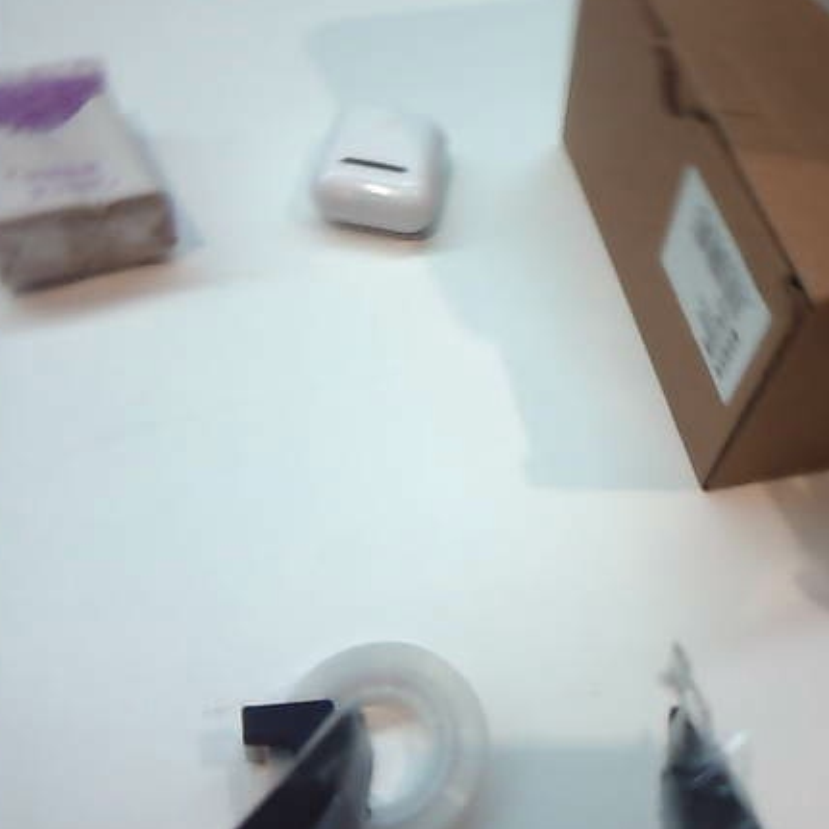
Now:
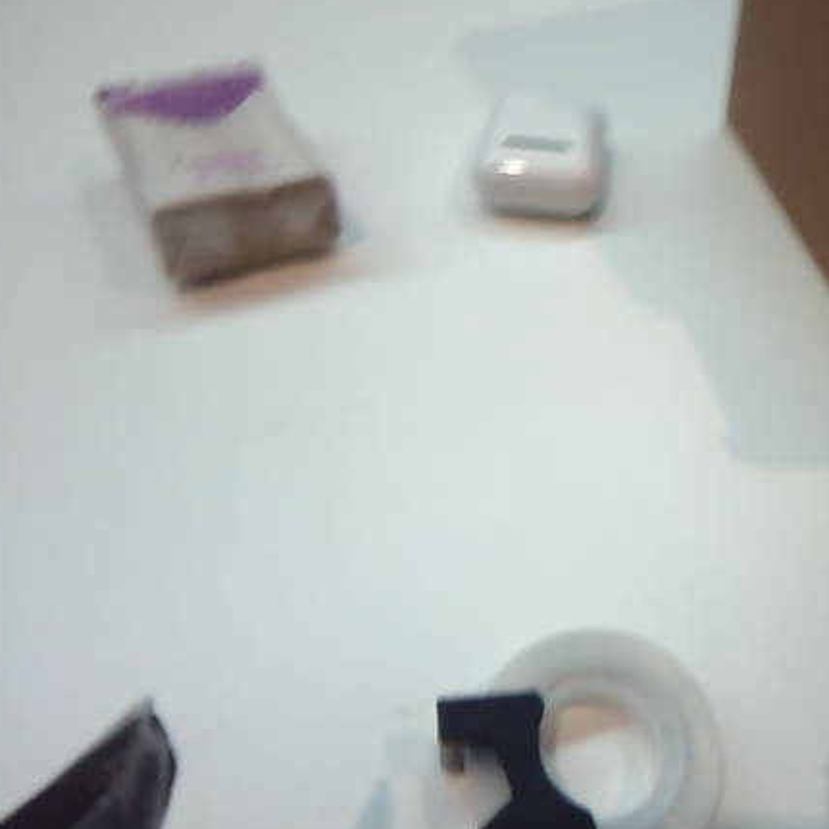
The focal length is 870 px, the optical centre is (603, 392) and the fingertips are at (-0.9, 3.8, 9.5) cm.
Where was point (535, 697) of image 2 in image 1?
[329, 702]
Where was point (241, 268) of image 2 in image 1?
[76, 274]
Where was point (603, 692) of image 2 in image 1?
[391, 696]
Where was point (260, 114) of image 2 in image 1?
[98, 123]
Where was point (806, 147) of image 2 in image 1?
[620, 191]
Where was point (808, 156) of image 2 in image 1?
[622, 200]
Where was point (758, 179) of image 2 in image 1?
[586, 204]
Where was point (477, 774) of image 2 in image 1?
[275, 765]
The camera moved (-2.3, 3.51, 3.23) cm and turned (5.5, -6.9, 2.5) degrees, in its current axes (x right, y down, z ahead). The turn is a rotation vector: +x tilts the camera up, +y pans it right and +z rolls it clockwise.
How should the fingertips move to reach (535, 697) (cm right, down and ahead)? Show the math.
Match in image 1: (329, 702)
Lens distortion: small
Without the rotation = (329, 702) rotated by (-5.5, 6.9, -2.5) degrees = (448, 799)
Disparity in y = 799 − 697 = 102 px
Pixels from centre = 799 − 392 = 407 px
Depth = (focal length × move down − pixels from centre × move ahead) ÷ disparity = (870 × 3.51 − 407 × 3.23) ÷ 102 = (3053.7 − 1314.61) ÷ 102 = 1739.09 ÷ 102 = 17.0 cm
Right of the camera = (x − centre x) × depth ÷ focal length = (535 − 603) × 17.0 ÷ 870 = -1.3 cm
Down from the camera = (y − centre y) × depth ÷ focal length = (697 − 392) × 17.0 ÷ 870 = 6.0 cm
Offset = (right, down, depth) − fingertips = (-1.3, 6.0, 17.0) − (-0.9, 3.8, 9.5) = (-0.4, 2.2, 7.5) cm
Between the fingers? no
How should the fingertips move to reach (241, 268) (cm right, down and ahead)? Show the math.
Match in image 1: (76, 274)
Lens distortion: small
Without the rotation = (76, 274) rotated by (-5.5, 6.9, -2.5) degrees = (211, 382)
Disparity in y = 382 − 268 = 114 px
Pixels from centre = 382 − 392 = -10 px
Depth = (focal length × move down − pixels from centre × move ahead) ÷ disparity = (870 × 3.51 − (-10) × 3.23) ÷ 114 = (3053.7 − (-32.3)) ÷ 114 = 3086 ÷ 114 = 27.1 cm
Right of the camera = (x − centre x) × depth ÷ focal length = (241 − 603) × 27.1 ÷ 870 = -11.3 cm
Down from the camera = (y − centre y) × depth ÷ focal length = (268 − 392) × 27.1 ÷ 870 = -3.9 cm
Offset = (right, down, depth) − fingertips = (-11.3, -3.9, 27.1) − (-0.9, 3.8, 9.5) = (-10.4, -7.7, 17.6) cm
Between the fingers? no
